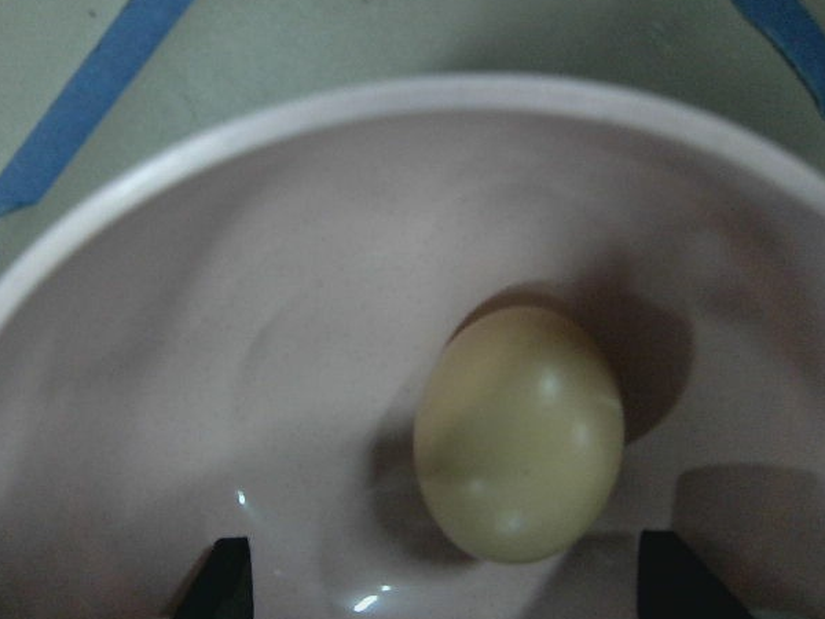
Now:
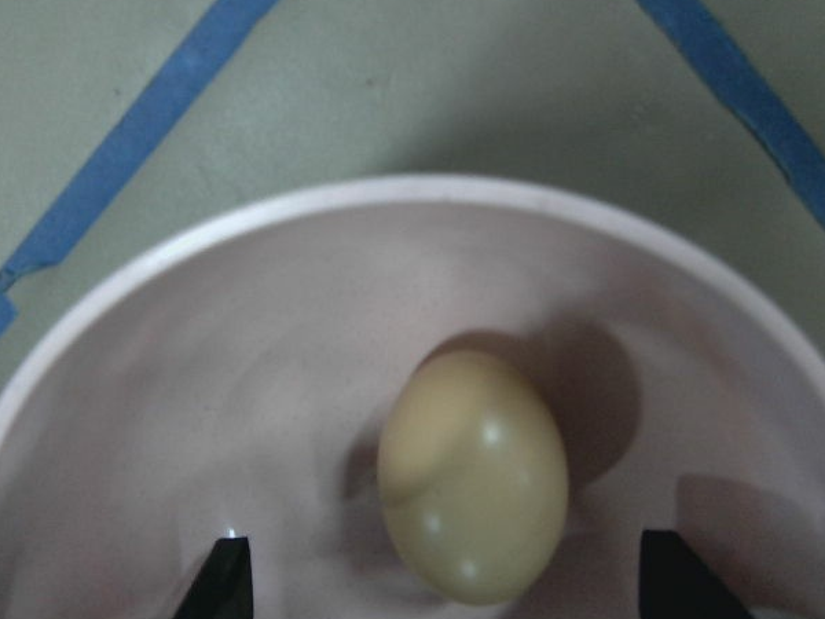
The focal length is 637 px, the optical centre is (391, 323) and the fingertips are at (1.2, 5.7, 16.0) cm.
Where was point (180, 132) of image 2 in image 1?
[162, 58]
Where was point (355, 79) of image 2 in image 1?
out of view
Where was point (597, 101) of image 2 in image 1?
[613, 15]
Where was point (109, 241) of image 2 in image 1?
[88, 178]
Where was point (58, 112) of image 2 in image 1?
[29, 36]
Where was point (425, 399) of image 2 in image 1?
[461, 364]
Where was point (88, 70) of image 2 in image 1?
out of view
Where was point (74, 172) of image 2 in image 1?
[50, 103]
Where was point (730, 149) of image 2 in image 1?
[756, 70]
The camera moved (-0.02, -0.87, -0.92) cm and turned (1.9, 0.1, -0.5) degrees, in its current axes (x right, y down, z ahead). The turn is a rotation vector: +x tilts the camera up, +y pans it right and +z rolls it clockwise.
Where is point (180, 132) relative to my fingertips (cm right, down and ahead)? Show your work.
Same point in image 1: (162, 58)
Lens distortion: small
Corrected for the turn = (162, 58) rotated by (-1.9, -0.1, 0.5) degrees = (166, 80)
Disparity in y = 80 − 132 = -52 px
Pixels from centre = 80 − 323 = -243 px
Depth = (focal length × move down − pixels from centre × move ahead) / disparity = (637 × (-0.87) − (-243) × (-0.92)) / (-52) = (-554.19 − 223.56) / (-52) = -777.75 / (-52) = 15.0 cm
Right of the camera = (x − centre x) × depth / focal length = (180 − 391) × 15.0 / 637 = -5.0 cm
Down from the camera = (y − centre y) × depth / focal length = (132 − 323) × 15.0 / 637 = -4.5 cm
From the fingertips = (right, down, depth) − fingertips = (-5.0, -4.5, 15.0) − (1.2, 5.7, 16.0) = (-6.2, -10.2, -1.0) cm
Between the fingers? no
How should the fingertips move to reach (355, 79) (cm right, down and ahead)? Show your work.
Same point in image 1: out of view, so can't triangulate
Estimated depth ≈ 14.4 cm
Right of the camera = (x − centre x) × depth / focal length = (355 − 391) × 14.4 / 637 = -0.8 cm
Down from the camera = (y − centre y) × depth / focal length = (79 − 323) × 14.4 / 637 = -5.5 cm
From the fingertips = (right, down, depth) − fingertips = (-0.8, -5.5, 14.4) − (1.2, 5.7, 16.0) = (-2.0, -11.2, -1.6) cm
Between the fingers? no
